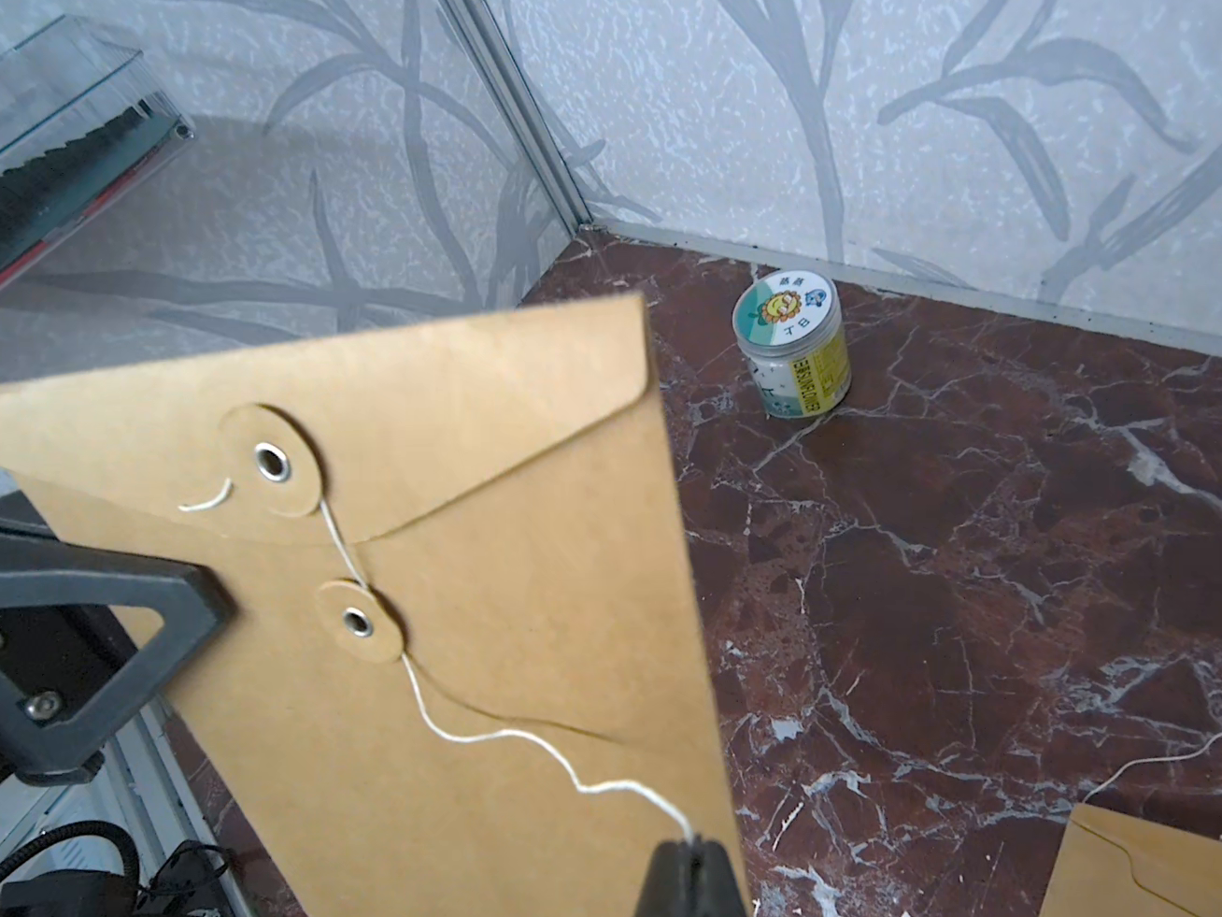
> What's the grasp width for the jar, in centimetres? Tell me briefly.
Looks like 7.9 cm.
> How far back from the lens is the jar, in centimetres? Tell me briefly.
It's roughly 49.5 cm from the lens.
